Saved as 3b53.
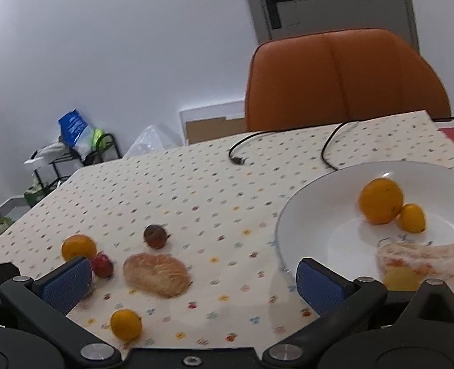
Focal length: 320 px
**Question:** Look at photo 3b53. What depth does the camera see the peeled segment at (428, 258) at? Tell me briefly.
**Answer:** Depth: 19.4 centimetres.

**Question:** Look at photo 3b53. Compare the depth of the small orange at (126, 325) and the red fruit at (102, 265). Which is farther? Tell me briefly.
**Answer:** Farther: the red fruit

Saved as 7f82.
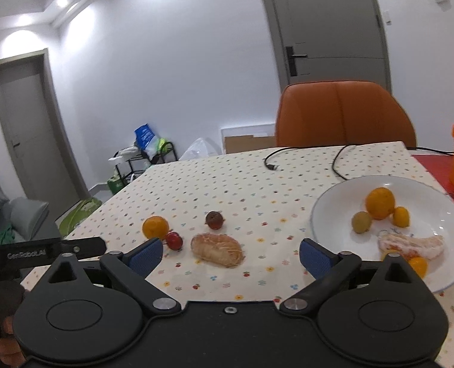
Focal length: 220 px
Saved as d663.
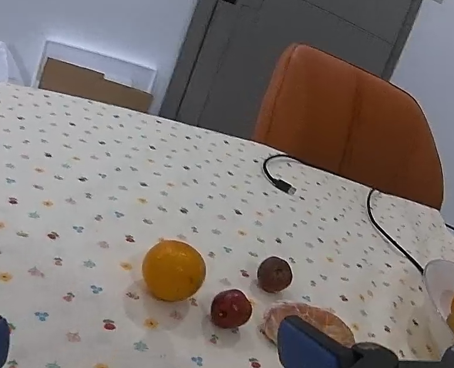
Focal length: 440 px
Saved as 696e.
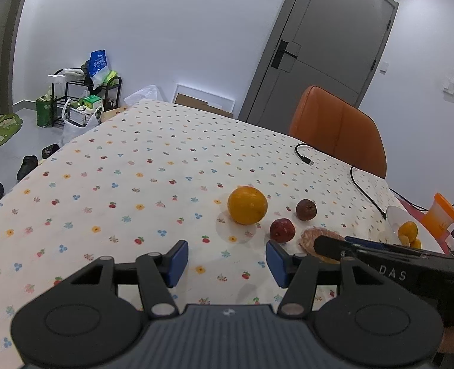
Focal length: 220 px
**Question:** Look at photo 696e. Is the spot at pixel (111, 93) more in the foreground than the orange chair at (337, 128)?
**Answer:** nope

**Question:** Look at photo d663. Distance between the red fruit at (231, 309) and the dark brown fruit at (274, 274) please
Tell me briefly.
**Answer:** Around 6.5 centimetres.

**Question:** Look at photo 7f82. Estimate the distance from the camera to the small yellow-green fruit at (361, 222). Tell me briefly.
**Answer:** Estimated at 22.3 centimetres.

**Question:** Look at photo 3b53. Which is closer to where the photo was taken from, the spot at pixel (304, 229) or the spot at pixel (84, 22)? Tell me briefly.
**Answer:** It looks like the spot at pixel (304, 229) is nearer.

